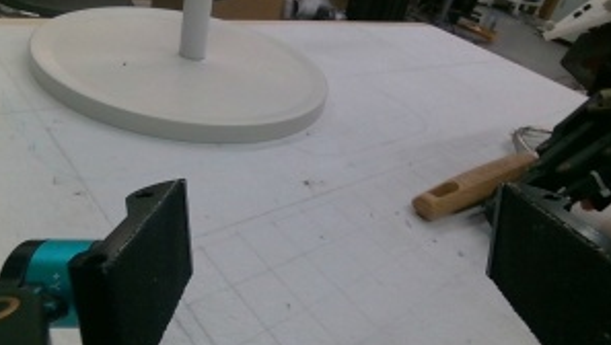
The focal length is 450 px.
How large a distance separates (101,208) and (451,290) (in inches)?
6.47

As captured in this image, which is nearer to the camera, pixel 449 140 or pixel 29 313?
pixel 29 313

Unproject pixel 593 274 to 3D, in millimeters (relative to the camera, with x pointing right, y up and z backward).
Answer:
(47, -17, -73)

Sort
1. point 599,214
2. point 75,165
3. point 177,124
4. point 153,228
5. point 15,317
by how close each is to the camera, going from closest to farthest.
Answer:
point 15,317
point 153,228
point 75,165
point 177,124
point 599,214

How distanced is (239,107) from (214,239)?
114 millimetres

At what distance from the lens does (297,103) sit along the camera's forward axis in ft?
1.03

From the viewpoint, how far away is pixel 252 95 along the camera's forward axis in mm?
305

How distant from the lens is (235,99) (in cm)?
29.5

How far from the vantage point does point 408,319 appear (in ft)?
0.61

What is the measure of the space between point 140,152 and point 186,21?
0.411 ft

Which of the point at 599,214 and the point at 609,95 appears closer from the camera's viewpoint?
the point at 609,95

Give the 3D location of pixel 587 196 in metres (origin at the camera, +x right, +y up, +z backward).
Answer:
(0.149, -0.013, -0.237)

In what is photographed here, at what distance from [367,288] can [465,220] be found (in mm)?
99

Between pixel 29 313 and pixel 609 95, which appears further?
pixel 609 95

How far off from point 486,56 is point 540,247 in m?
0.63

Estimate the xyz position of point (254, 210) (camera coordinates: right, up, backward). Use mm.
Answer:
(-26, -19, -222)

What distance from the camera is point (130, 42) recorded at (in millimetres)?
335

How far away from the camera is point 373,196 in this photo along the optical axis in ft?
0.86

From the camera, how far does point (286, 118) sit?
0.29 metres

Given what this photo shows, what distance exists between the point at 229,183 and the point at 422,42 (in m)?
0.48

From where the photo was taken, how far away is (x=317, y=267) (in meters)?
0.20

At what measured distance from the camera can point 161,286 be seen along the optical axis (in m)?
0.09

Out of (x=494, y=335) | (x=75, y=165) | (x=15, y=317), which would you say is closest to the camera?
(x=15, y=317)
